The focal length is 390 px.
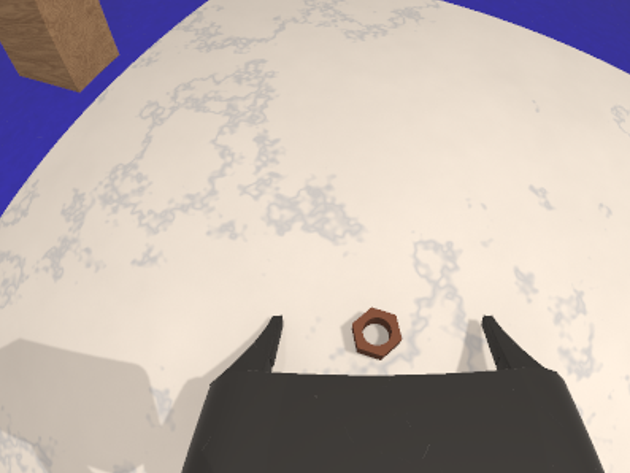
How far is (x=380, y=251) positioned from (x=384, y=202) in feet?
0.096

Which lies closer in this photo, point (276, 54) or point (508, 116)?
point (508, 116)

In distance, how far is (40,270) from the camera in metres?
0.194

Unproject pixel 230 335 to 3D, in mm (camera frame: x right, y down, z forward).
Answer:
(-39, 45, 173)

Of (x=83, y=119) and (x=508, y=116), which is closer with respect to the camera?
(x=508, y=116)

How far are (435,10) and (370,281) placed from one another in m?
0.269

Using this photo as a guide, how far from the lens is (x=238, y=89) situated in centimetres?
25.3

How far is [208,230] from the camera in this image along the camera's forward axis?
0.656ft

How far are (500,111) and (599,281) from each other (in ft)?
0.430

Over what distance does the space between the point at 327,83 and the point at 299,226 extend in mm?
113

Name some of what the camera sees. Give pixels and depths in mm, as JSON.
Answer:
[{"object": "nut", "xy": [376, 319], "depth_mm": 166}]

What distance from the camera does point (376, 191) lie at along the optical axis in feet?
0.677

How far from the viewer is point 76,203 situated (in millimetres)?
215

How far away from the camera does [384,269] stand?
18.5 centimetres

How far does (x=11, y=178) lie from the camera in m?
1.340

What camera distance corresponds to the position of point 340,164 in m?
0.216

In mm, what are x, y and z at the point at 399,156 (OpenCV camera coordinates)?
(48, -46, 218)
